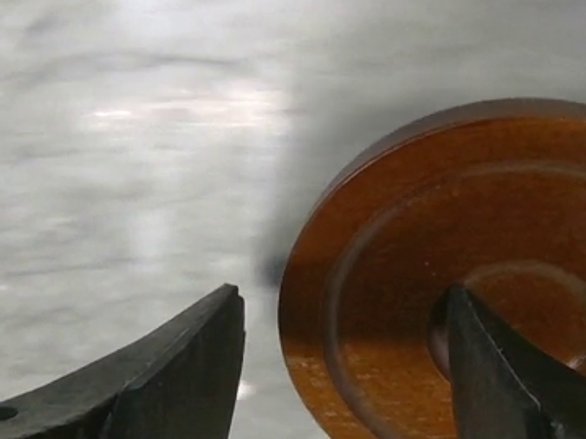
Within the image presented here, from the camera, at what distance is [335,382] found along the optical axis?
0.159 meters

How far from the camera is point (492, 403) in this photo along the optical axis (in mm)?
91

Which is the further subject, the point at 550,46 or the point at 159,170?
the point at 159,170

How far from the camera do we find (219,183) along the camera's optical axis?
0.500 feet

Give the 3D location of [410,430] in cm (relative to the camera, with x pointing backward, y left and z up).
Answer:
(-16.1, -3.0, -5.4)

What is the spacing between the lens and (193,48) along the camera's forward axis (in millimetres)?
139

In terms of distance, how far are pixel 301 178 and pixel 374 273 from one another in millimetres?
27

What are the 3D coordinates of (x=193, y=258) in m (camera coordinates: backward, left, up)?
(-0.164, 0.024, -0.010)

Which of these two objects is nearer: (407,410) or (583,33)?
(583,33)

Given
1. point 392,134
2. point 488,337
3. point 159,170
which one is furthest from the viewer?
point 159,170

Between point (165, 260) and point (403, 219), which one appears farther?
point (165, 260)

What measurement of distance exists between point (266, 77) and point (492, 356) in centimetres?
7.5

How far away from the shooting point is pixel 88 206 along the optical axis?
0.165 m

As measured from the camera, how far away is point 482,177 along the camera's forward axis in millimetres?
128

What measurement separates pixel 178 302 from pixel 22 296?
1.81 inches

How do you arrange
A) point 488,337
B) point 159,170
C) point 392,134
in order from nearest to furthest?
1. point 488,337
2. point 392,134
3. point 159,170

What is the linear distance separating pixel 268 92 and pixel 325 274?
0.042m

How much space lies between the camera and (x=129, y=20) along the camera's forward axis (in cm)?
14.0

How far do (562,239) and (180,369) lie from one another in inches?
3.19

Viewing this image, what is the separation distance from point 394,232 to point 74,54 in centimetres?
8.0

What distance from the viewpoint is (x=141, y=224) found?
0.163 metres

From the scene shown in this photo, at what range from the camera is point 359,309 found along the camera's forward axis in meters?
0.149

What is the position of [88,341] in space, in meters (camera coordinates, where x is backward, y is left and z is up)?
(-0.186, 0.056, -0.034)
